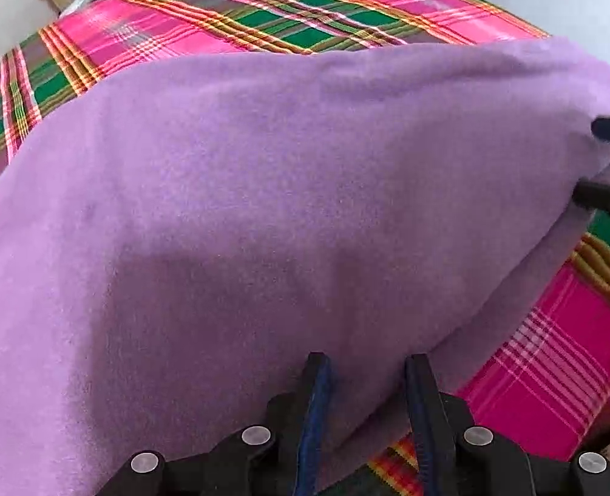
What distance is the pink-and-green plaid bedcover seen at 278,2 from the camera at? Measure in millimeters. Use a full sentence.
Measured from the camera, the pink-and-green plaid bedcover seen at 278,2 is 332 millimeters away.
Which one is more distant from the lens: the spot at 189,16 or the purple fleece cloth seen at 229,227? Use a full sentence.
Of the spot at 189,16 and the purple fleece cloth seen at 229,227, the more remote from the camera is the spot at 189,16.
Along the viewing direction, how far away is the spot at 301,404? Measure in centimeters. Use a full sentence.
The spot at 301,404 has a depth from the camera of 9.1 centimeters.
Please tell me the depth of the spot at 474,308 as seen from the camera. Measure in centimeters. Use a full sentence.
The estimated depth of the spot at 474,308 from the camera is 13.0 centimeters.
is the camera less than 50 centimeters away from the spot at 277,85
yes
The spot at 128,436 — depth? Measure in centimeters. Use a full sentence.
From the lens, the spot at 128,436 is about 10.6 centimeters away.
